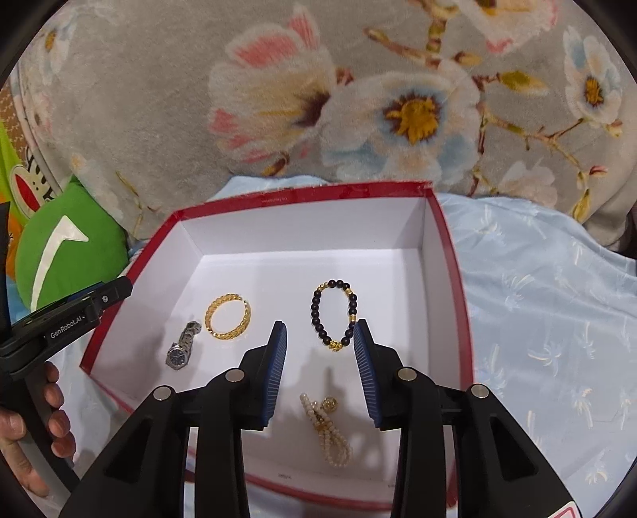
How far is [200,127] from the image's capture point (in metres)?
0.265

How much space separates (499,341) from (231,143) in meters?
0.396

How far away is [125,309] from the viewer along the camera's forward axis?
218 mm

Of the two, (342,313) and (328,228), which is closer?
(342,313)

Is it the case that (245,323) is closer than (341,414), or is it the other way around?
(341,414)

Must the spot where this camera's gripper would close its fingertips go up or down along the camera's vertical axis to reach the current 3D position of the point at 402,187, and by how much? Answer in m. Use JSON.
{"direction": "up", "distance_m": 0.112}

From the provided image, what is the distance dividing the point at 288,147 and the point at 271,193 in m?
0.089

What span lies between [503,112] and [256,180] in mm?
352

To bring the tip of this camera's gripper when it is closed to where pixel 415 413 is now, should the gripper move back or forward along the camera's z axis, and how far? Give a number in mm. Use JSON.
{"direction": "back", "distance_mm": 71}

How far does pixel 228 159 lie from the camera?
311 millimetres

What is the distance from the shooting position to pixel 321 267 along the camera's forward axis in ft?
0.935

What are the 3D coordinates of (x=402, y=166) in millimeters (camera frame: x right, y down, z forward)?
(109, -133, 293)

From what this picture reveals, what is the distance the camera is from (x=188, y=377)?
22.1cm

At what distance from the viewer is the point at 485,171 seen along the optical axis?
0.916 feet

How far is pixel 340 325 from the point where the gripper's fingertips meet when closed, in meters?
0.104

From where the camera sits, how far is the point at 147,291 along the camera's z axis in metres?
0.253

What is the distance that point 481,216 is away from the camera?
25.3 centimetres

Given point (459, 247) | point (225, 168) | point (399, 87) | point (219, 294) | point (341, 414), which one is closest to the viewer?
point (341, 414)

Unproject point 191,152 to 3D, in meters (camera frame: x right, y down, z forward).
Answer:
(-0.188, -0.169, 0.298)

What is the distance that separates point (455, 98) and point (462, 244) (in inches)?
6.92

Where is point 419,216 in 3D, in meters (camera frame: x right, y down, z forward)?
(0.101, -0.053, 0.235)

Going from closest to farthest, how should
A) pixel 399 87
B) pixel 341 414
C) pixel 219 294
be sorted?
1. pixel 341 414
2. pixel 399 87
3. pixel 219 294

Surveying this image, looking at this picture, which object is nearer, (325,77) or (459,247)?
(325,77)

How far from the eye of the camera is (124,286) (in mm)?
163

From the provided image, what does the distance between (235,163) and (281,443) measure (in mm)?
342

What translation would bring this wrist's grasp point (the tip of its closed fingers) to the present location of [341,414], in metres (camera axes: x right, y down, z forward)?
(0.017, 0.082, 0.046)

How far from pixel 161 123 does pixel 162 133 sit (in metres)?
0.017
